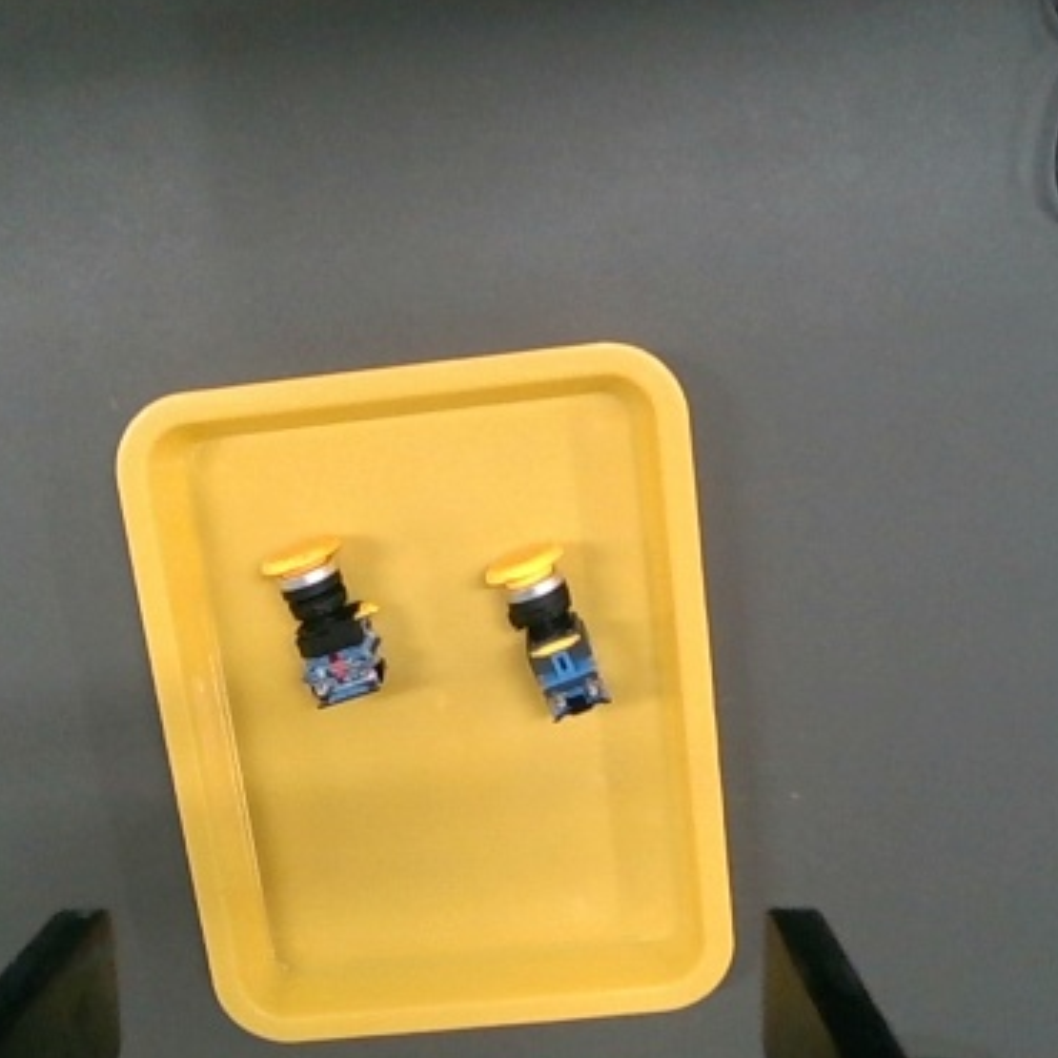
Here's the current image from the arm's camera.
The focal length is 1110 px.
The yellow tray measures 26.4 cm across.
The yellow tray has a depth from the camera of 57.8 cm.
